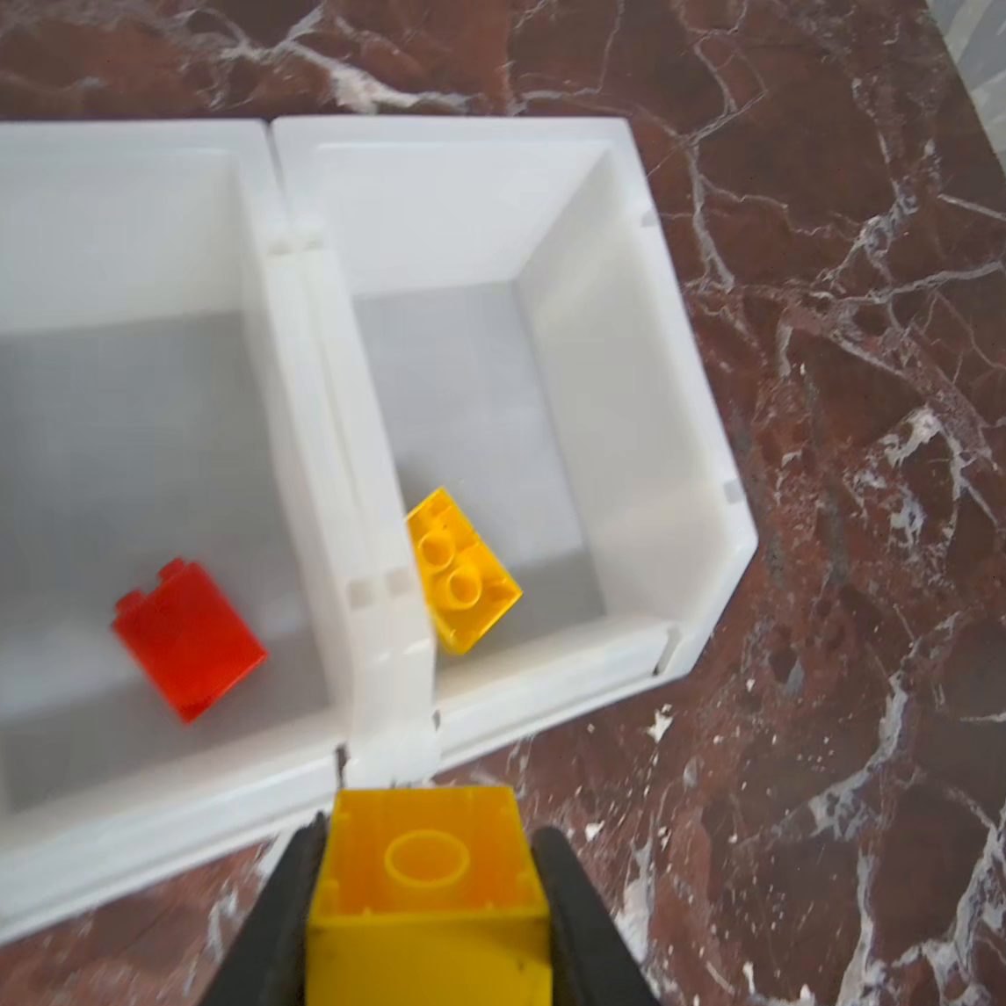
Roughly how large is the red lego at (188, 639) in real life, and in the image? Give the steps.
True size ≈ 3.8 cm
Edges: (153, 592), (227, 691)
Apparent size = √((227 − 153)² + (691 − 592)²) = 124 px
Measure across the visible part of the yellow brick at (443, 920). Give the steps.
True size ≈ 3.0 cm
Edges: (308, 920), (547, 920)
Apparent size = 547 − 308 = 239 px
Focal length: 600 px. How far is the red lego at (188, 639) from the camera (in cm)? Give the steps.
Distance = focal length × true size ÷ apparent size = 600 × 3.8 ÷ 124 = 18.4 cm
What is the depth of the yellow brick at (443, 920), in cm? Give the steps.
Distance = focal length × true size ÷ apparent size = 600 × 3.0 ÷ 239 = 7.5 cm
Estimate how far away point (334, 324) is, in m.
0.16
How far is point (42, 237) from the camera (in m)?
0.17
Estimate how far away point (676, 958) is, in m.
0.24
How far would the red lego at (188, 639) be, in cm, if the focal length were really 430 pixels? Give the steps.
Distance = focal length × true size ÷ apparent size = 430 × 3.8 ÷ 124 = 13.2 cm
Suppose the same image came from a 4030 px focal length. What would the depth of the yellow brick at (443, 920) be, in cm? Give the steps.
Distance = focal length × true size ÷ apparent size = 4030 × 3.0 ÷ 239 = 50.6 cm
